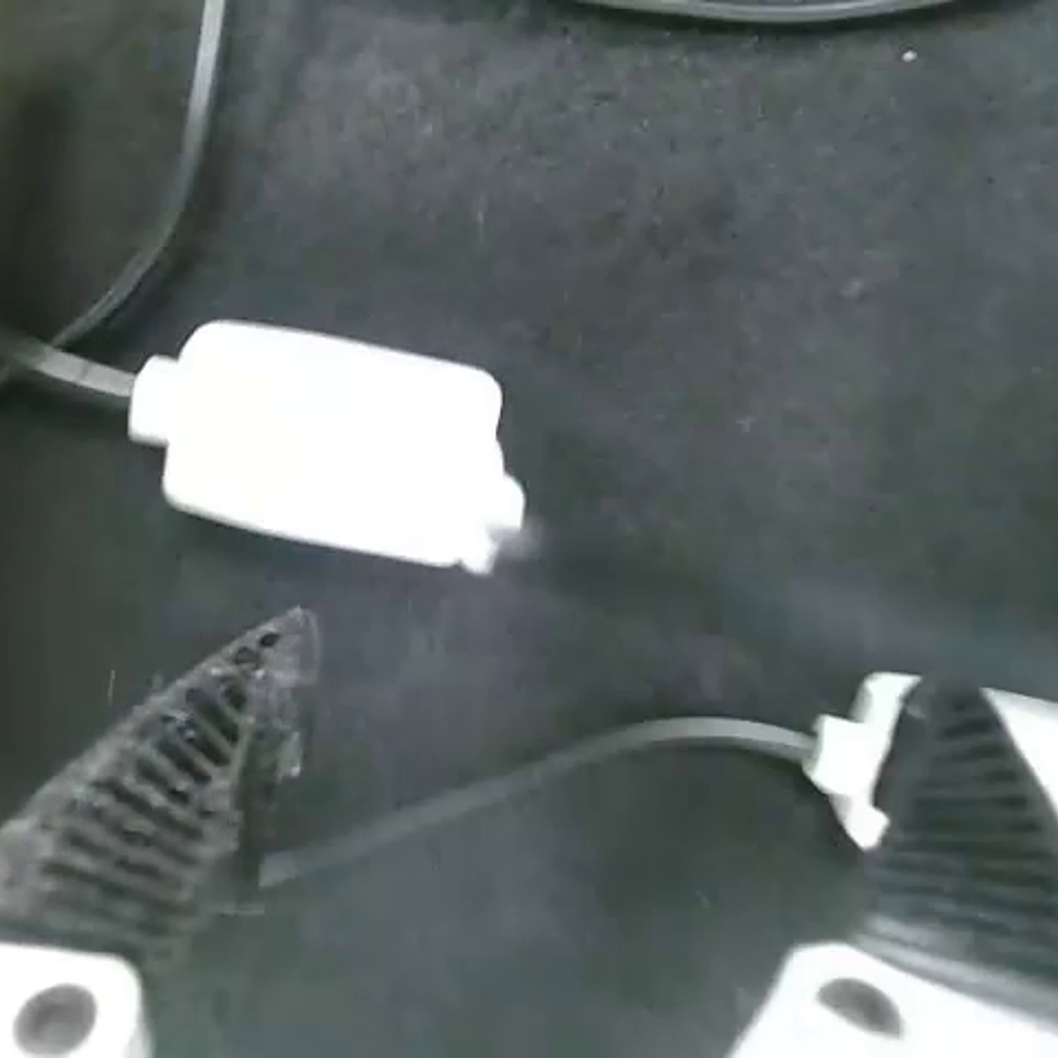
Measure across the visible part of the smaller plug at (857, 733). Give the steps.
Physical span ≈ 2.7 cm
Edges: (840, 819), (870, 675)
Span in the image = √((870 − 840)² + (819 − 675)²) = 147 px
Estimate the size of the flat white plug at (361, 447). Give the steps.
Physical span ≈ 6.3 cm
Edges: (128, 403), (509, 475)
Span in the image = √((509 − 128)² + (475 − 403)²) = 388 px
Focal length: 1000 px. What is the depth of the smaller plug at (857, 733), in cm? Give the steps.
Depth = focal length × physical span / span in the image = 1000 × 2.7 / 147 = 18.4 cm
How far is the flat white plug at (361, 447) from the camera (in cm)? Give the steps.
Depth = focal length × physical span / span in the image = 1000 × 6.3 / 388 = 16.2 cm
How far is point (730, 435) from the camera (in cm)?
16.5
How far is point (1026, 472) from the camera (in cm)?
16.4
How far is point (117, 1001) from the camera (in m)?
0.07
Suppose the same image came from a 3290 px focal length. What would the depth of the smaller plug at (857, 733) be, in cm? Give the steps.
Depth = focal length × physical span / span in the image = 3290 × 2.7 / 147 = 60.4 cm
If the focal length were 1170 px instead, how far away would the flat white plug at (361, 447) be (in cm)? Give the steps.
Depth = focal length × physical span / span in the image = 1170 × 6.3 / 388 = 19.0 cm
